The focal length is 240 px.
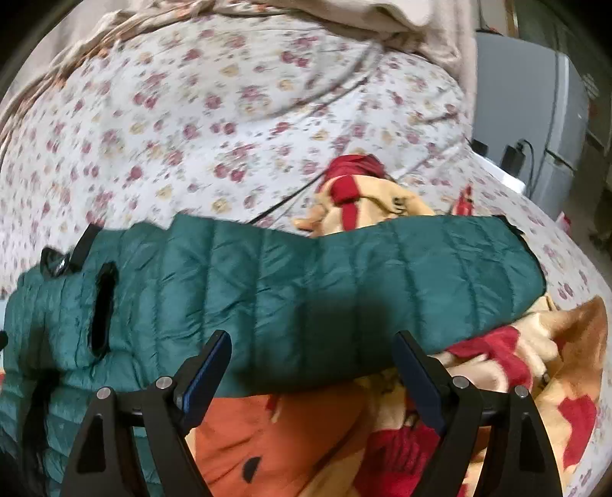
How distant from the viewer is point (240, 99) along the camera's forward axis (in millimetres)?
302

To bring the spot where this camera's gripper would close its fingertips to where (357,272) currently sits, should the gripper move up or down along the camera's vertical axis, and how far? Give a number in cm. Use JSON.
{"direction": "up", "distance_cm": 3.4}

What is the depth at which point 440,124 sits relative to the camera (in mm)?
363

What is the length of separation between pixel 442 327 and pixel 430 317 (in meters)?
0.01

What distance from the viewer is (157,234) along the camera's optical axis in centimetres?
25.9

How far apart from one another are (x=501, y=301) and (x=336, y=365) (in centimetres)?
15.4

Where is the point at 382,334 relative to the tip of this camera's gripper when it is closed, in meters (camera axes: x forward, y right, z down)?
(0.046, 0.058, 0.014)

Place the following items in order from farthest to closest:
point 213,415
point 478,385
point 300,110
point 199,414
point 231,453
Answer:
1. point 300,110
2. point 213,415
3. point 231,453
4. point 478,385
5. point 199,414

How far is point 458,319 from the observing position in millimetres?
157

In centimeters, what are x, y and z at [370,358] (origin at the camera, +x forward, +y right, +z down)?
(17.3, 4.9, 7.0)

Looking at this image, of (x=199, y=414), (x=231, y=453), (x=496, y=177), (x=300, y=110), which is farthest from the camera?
(x=496, y=177)

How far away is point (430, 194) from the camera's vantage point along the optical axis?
1.092ft

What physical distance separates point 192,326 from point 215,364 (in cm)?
11.1

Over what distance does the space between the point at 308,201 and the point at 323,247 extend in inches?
4.64

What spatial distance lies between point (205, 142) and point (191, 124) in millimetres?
44

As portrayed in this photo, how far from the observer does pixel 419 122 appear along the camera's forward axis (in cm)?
35.2

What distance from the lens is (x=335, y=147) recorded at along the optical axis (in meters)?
0.33

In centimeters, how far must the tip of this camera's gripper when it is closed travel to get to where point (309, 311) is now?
8.2

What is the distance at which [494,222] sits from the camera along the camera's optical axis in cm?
20.1

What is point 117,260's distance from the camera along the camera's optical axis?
23.9cm

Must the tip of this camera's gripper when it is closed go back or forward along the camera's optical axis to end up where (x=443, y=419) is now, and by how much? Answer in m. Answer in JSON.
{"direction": "back", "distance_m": 0.073}

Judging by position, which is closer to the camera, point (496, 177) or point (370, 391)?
point (370, 391)

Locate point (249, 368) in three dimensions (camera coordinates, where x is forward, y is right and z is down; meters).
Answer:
(0.183, -0.049, 0.083)

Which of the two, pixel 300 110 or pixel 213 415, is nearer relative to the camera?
pixel 213 415

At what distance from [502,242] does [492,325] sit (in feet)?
0.33

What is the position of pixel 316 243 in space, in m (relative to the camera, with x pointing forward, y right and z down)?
(0.260, 0.010, -0.029)
